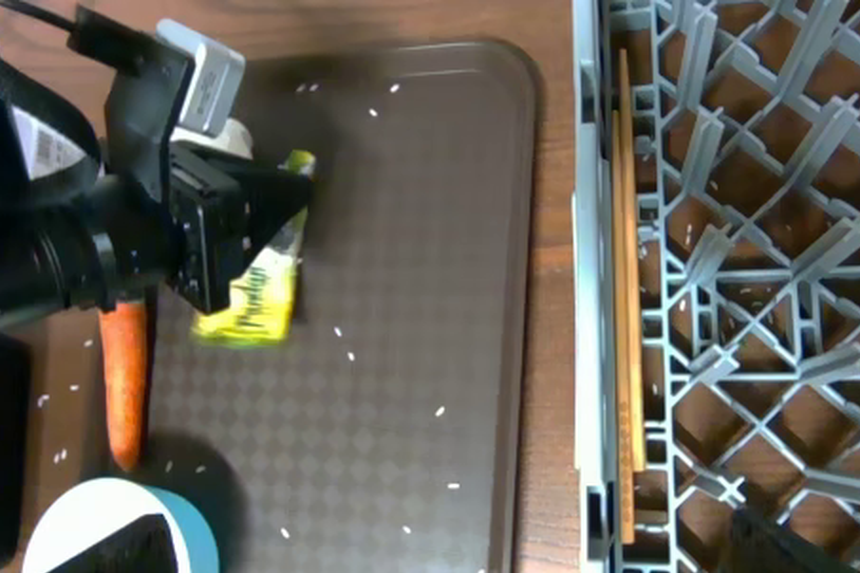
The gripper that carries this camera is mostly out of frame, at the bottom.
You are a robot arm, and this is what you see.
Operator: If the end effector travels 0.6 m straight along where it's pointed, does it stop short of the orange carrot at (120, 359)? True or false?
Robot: False.
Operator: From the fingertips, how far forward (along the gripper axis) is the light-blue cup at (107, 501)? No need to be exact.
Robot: 22 cm.
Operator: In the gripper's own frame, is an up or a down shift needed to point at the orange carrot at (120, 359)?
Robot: Down.
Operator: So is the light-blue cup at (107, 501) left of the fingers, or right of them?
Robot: Left.
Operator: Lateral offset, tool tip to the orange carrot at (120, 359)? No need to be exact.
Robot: 23 cm left.
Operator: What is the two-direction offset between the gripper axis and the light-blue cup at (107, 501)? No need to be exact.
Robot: 21 cm left / 17 cm down.
